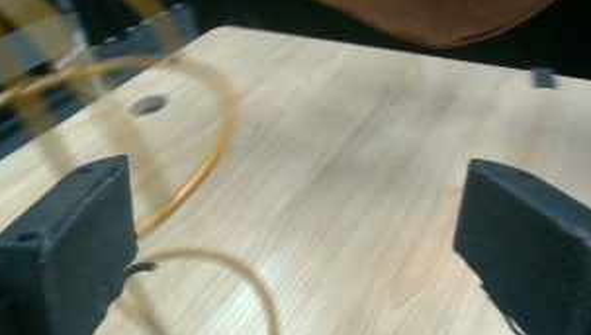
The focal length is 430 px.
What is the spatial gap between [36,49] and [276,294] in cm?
174.5

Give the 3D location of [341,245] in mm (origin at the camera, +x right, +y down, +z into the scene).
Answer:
(36, 63, 349)

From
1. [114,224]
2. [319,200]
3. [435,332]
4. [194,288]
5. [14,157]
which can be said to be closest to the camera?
[114,224]

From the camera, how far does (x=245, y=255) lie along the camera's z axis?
1.141 feet

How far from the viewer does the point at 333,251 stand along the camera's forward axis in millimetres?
345

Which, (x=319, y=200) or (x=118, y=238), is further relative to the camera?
(x=319, y=200)

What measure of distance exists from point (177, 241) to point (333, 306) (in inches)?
5.84

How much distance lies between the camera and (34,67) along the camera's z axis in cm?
162.3

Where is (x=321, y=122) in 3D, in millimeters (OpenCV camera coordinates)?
(29, -51, 490)

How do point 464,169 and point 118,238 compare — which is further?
point 464,169

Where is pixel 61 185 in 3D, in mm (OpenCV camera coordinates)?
(-46, 3, 80)

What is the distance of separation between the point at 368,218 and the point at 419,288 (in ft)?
0.25

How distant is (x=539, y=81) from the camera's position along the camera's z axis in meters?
0.51

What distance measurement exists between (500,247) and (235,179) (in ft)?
1.15

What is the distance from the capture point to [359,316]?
0.30m

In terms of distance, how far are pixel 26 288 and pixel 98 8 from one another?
2.58 meters

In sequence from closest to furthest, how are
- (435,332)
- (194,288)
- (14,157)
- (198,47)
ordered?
(435,332) < (194,288) < (14,157) < (198,47)

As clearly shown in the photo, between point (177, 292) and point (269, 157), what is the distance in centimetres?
17.5

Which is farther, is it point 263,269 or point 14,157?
point 14,157

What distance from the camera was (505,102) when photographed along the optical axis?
48.3cm

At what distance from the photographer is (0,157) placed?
61.64 inches

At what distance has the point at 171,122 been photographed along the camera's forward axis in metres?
0.52

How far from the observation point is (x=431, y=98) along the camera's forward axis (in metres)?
0.51
